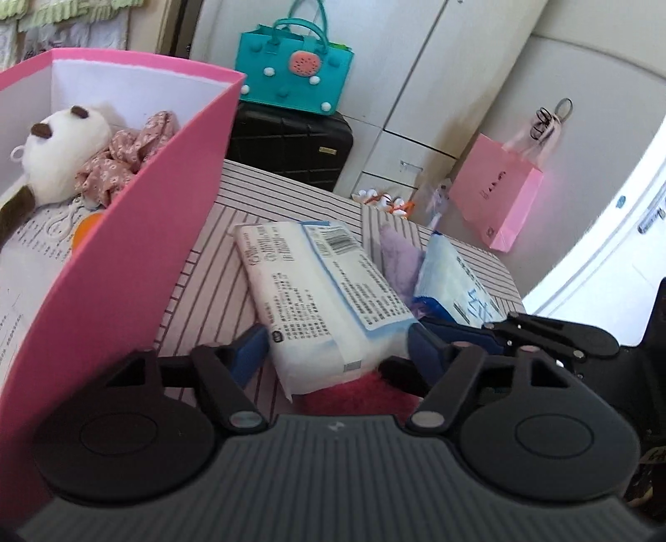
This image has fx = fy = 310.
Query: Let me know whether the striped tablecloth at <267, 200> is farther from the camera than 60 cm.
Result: No.
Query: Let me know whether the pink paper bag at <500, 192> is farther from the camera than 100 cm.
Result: No.
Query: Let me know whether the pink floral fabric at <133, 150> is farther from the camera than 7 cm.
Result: Yes.
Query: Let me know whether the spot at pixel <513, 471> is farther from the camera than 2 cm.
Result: Yes.
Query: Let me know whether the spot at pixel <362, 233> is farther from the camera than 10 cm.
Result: Yes.
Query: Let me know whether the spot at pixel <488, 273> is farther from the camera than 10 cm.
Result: Yes.
